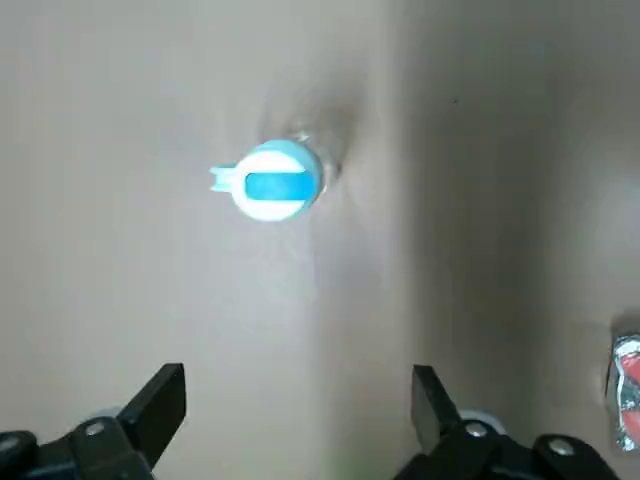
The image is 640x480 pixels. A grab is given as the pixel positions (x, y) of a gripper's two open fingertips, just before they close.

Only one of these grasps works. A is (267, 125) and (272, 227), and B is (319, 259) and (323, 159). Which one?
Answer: A

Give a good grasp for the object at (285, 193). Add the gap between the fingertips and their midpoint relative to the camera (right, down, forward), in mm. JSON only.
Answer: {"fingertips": [[258, 136], [304, 222]], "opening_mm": 81, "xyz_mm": [-33, -54, 326]}

